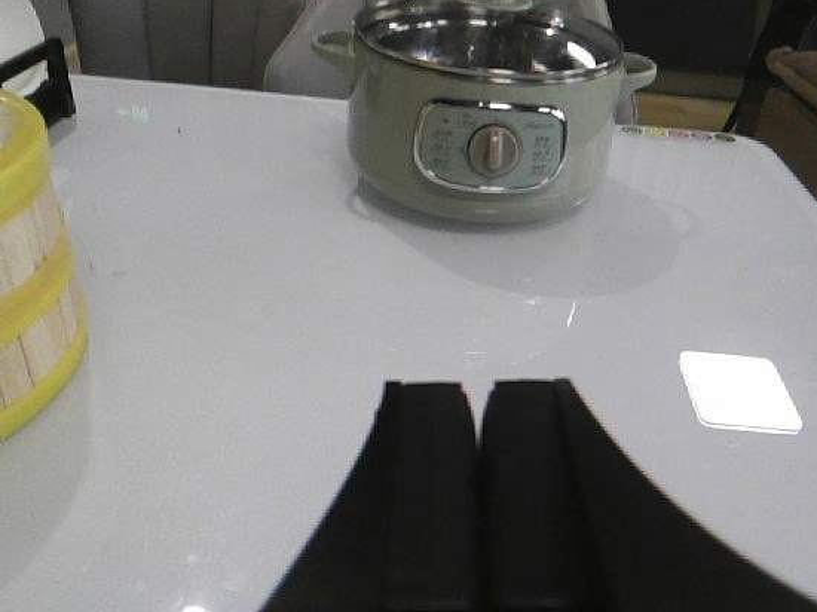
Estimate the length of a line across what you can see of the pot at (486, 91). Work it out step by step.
Actual span ≈ 25.4 cm
Opposite edges: (352, 156), (621, 46)
Apparent span = sqrt((621 - 352)^2 + (156 - 46)^2) = 291 px
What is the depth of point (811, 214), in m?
0.724
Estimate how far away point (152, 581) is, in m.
0.328
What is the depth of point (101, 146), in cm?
70.5
